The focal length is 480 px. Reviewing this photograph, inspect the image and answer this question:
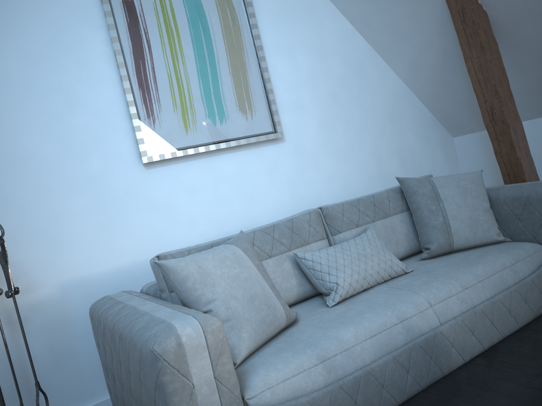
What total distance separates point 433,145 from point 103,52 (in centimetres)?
266

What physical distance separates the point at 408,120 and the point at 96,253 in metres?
2.58

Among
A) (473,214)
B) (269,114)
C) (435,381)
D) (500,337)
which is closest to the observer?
(435,381)

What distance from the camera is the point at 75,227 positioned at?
8.23 feet

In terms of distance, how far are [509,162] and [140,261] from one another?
238 centimetres

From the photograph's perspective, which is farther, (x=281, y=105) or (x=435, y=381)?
(x=281, y=105)

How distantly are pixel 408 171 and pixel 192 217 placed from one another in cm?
186

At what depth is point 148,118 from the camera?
8.91 feet

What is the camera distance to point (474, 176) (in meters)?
2.77

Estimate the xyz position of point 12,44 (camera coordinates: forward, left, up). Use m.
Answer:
(2.42, 1.31, 0.81)

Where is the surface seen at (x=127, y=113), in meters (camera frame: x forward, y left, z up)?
(2.69, 0.81, 0.51)

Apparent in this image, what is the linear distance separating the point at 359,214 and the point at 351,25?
1697 mm

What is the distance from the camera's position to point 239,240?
2.14 m

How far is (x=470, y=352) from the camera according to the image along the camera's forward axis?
6.81ft

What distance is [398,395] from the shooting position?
185cm

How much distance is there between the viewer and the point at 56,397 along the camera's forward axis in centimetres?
240

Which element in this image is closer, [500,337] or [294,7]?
[500,337]

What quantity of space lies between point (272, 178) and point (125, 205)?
38.3 inches

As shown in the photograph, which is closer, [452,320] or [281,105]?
[452,320]

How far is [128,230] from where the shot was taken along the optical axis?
8.68 ft

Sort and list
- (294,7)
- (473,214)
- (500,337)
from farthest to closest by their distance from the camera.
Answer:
(294,7) > (473,214) > (500,337)

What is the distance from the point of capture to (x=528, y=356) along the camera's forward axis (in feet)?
6.59

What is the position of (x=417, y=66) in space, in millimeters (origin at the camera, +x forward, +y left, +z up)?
(3626, -1111, 1037)
